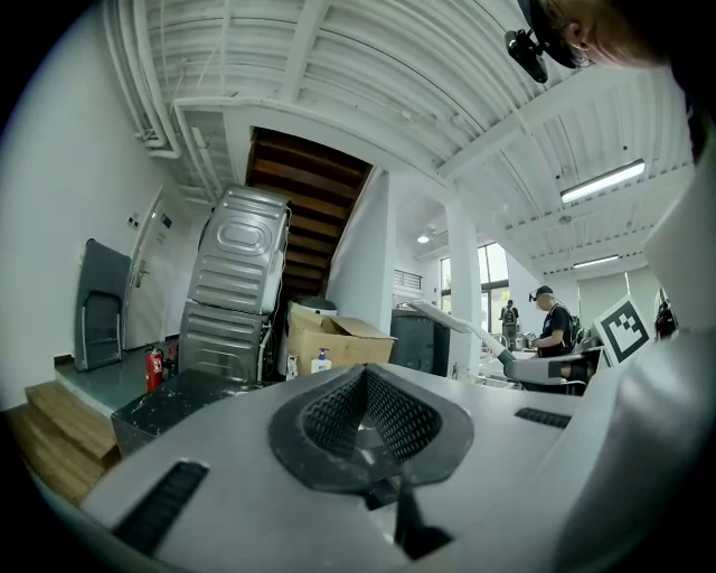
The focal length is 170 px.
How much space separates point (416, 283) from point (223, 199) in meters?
5.655

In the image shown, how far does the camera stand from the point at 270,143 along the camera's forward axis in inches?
48.37

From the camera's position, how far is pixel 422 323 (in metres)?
1.542

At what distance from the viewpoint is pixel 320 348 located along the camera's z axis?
751 millimetres

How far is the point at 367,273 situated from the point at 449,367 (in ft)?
4.084

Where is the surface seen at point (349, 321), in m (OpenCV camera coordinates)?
(-0.086, 0.287, 1.272)

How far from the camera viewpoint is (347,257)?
221.4 centimetres

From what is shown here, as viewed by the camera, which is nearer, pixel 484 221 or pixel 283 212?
pixel 283 212

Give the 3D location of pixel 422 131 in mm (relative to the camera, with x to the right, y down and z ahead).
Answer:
(585, -1461, 1233)

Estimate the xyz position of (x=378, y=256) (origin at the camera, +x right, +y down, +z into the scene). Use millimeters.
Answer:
(152, -235, 1425)

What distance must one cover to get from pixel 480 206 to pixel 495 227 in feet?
2.036

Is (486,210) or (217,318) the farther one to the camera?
(486,210)

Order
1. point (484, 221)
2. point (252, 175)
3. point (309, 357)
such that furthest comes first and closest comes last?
point (484, 221)
point (252, 175)
point (309, 357)

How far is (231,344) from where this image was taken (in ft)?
2.682

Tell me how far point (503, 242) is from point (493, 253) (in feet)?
8.837

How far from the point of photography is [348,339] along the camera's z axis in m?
0.847

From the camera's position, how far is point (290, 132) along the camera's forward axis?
1111 millimetres

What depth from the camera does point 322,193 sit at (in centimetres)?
175.3

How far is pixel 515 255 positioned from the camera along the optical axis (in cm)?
287.9

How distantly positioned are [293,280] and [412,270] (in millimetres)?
4209

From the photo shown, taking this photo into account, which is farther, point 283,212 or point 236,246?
point 283,212

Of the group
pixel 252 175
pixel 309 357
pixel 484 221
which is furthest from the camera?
pixel 484 221

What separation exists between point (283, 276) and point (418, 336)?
85.57 inches
